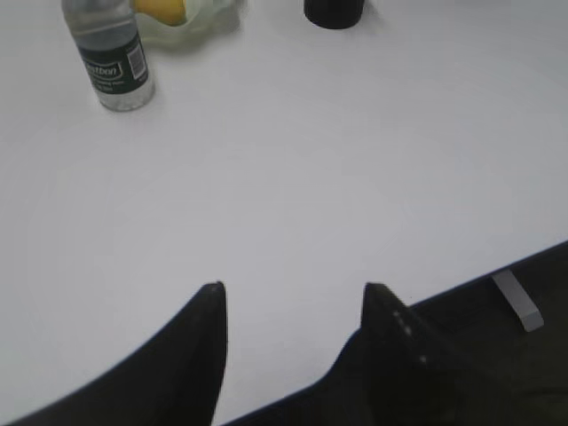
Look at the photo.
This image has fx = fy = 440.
**The bottle at <103, 28>: left or right of the hand?**
left

**Would the hand remain short of the bottle at <103, 28> following a 70 centimeters forward move along its axis? Answer yes or no.**
no

**Relative to the claw's center line in the wrist camera, how far up or down is the bottle at <103, 28> in centimetres? Roughly is fine. Use signs: + is up.**
+8

